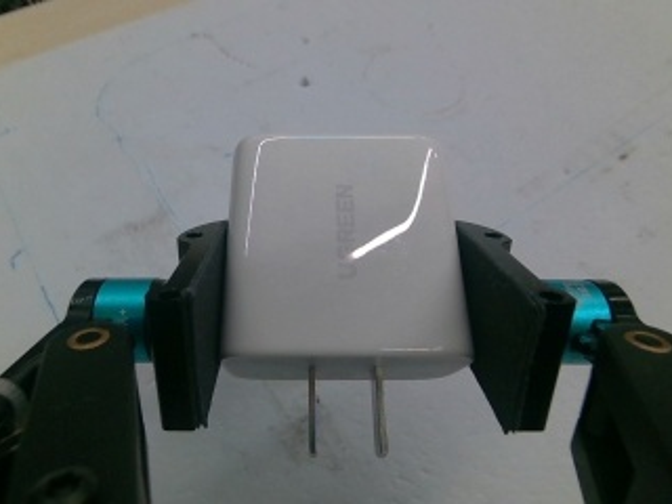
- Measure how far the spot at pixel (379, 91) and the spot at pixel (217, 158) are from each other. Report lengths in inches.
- 3.4 in
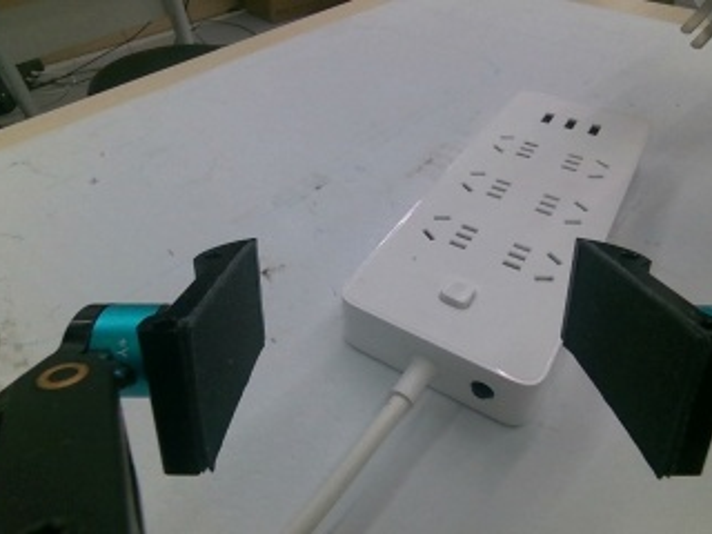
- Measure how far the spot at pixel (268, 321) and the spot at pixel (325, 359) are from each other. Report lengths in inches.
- 1.4 in
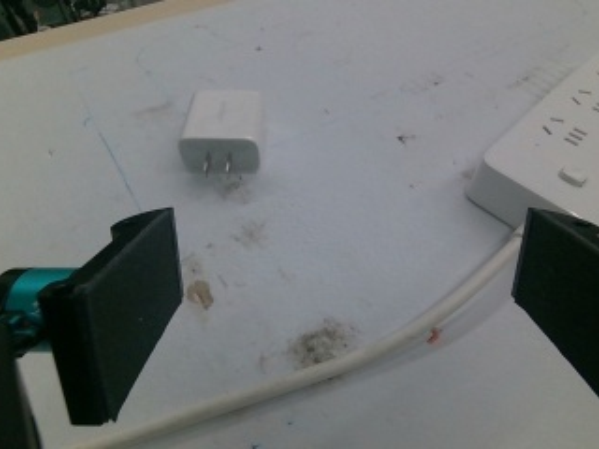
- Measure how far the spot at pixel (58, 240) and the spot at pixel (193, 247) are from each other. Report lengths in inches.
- 2.9 in
